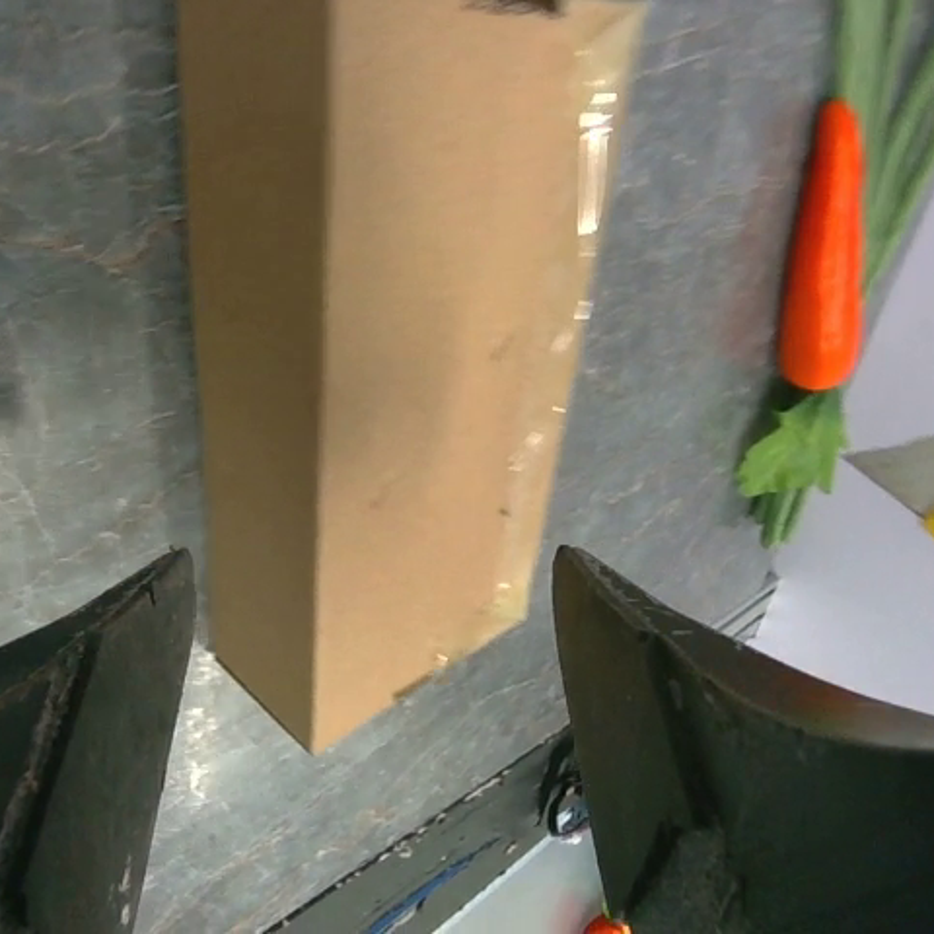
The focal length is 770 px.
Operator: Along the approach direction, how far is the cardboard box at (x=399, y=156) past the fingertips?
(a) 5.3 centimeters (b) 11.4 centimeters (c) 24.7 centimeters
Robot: a
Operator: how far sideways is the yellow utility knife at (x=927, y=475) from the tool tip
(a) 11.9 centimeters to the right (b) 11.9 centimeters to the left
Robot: a
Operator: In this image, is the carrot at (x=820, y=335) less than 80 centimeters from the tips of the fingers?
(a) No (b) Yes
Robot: b
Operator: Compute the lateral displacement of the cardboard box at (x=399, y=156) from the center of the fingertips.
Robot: 0.6 centimeters to the right.
